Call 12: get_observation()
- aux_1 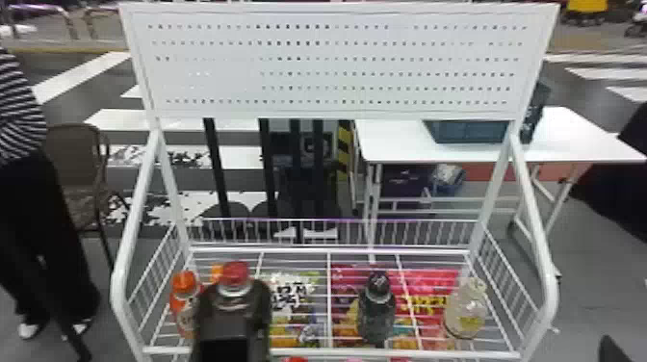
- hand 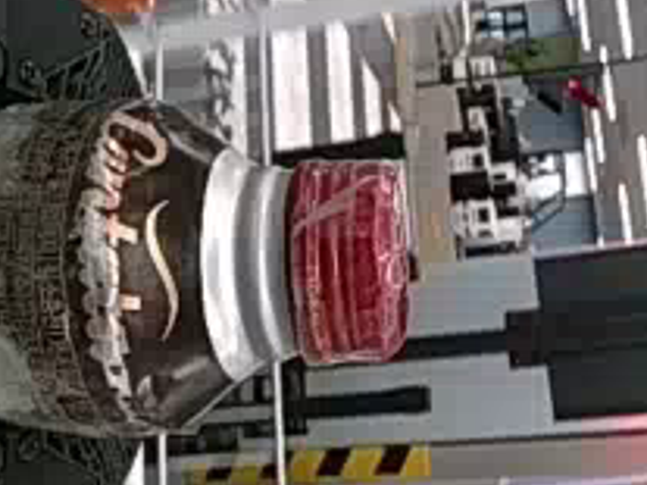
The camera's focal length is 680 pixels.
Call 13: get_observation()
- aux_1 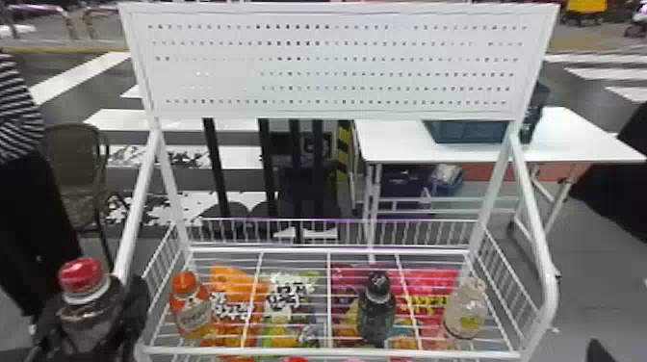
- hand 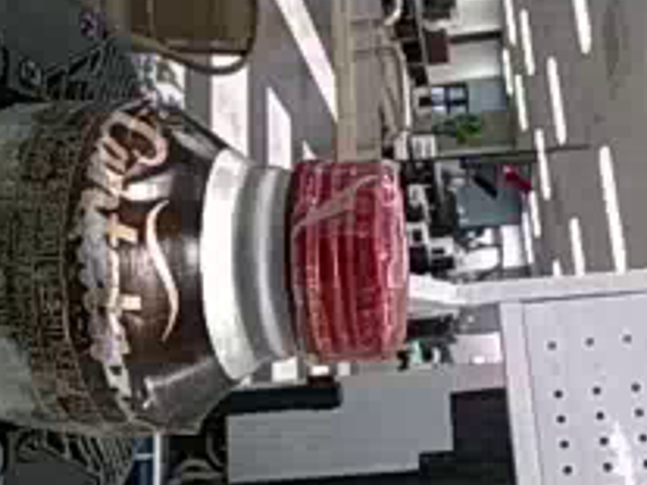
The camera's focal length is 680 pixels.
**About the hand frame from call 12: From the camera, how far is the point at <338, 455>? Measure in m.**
2.06

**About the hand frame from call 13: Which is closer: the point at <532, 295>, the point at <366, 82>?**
point at <532, 295>

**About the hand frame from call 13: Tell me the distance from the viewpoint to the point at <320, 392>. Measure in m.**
1.67

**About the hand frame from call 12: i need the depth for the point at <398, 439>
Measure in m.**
2.07

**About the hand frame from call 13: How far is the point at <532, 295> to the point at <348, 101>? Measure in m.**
7.14

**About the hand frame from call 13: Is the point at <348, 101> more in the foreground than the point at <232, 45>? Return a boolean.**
false

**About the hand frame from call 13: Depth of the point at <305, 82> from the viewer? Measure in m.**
6.05

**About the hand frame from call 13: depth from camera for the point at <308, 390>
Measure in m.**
1.68

